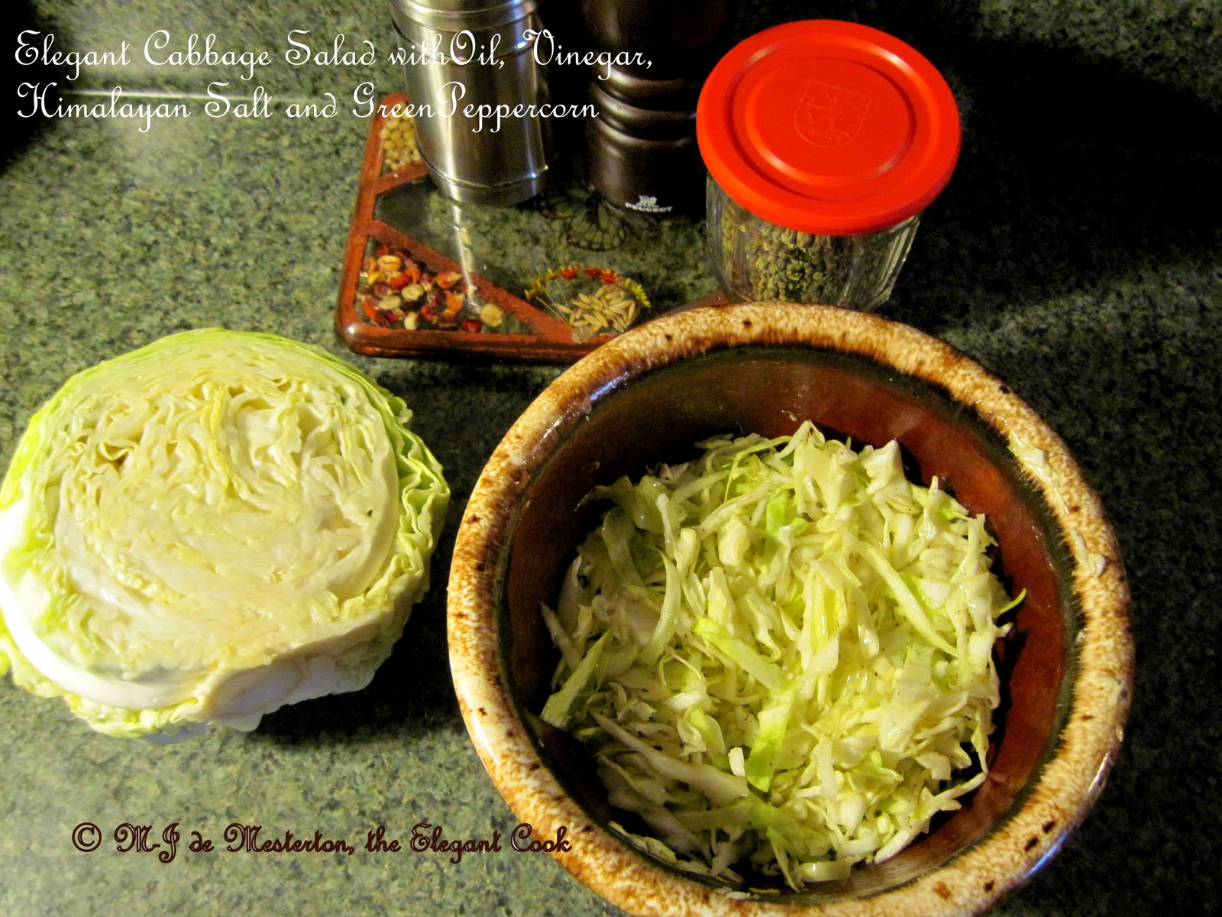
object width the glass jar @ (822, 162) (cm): 9
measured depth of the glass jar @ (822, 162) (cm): 45
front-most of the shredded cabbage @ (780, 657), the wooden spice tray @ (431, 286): shredded cabbage
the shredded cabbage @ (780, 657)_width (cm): 15
